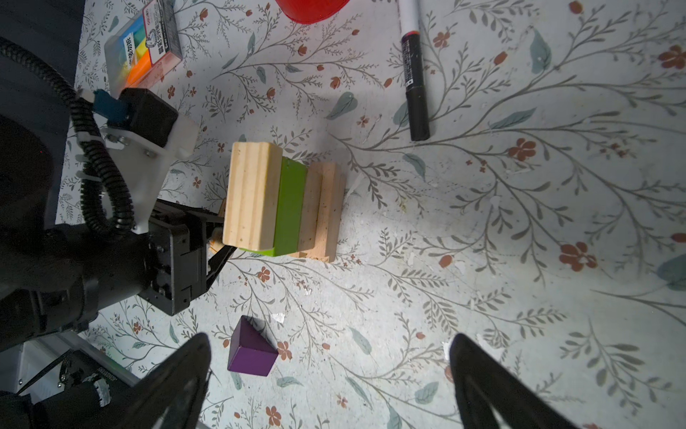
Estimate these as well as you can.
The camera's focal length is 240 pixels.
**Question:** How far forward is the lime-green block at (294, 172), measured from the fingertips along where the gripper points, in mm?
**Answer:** 91 millimetres

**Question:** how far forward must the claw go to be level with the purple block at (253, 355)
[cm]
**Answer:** 8.9 centimetres

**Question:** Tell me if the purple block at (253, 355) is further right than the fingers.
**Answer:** no

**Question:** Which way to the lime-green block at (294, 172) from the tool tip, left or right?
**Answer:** left

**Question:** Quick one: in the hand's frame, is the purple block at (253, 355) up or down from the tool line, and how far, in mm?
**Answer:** down 138 millimetres

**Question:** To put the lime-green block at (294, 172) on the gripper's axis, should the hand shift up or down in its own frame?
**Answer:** up

